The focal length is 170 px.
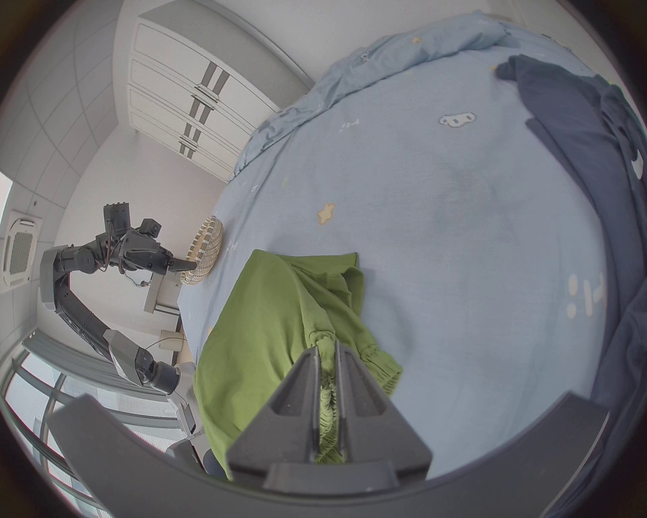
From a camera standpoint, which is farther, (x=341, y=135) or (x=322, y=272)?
(x=341, y=135)

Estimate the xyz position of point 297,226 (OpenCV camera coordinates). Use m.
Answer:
(-0.044, -0.056, 0.295)

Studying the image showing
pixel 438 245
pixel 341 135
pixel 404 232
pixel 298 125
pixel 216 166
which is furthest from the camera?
pixel 216 166

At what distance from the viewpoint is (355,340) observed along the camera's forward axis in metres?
0.14

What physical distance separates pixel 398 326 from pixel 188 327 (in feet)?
2.54

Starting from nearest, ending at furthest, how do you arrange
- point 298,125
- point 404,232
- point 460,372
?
point 460,372 → point 404,232 → point 298,125

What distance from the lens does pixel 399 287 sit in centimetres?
15.0

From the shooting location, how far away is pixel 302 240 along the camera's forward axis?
270 mm

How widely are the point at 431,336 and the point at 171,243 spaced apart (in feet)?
9.88

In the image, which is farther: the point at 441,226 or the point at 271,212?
the point at 271,212

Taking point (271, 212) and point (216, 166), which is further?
point (216, 166)

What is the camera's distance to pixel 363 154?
257 millimetres

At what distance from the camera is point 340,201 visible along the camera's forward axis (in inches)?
9.76

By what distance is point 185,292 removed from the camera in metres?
0.83

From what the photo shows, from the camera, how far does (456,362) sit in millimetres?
98

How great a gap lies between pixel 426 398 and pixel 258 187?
0.64 meters

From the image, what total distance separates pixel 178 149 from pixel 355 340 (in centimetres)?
277.4

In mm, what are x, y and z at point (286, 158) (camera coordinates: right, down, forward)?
(-112, -312, 488)

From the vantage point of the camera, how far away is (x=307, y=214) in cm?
28.9

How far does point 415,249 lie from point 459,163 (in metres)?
0.12

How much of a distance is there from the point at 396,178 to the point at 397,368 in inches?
8.12

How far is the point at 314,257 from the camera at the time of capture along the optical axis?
0.23 metres

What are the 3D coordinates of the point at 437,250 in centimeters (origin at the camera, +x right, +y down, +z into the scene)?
(10.2, -0.8, 13.9)
